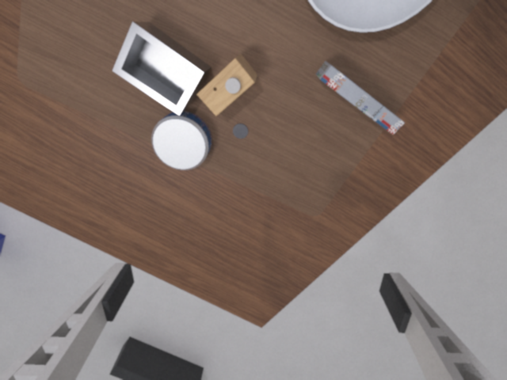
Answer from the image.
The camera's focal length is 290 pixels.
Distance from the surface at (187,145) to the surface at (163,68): 11 centimeters
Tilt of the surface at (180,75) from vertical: 90 degrees
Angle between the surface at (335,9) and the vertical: 41 degrees
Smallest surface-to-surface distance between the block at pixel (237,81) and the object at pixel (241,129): 3 centimeters
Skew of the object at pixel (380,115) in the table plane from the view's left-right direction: 34 degrees
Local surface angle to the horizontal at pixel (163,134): 0 degrees
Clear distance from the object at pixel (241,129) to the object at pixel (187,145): 3 centimeters
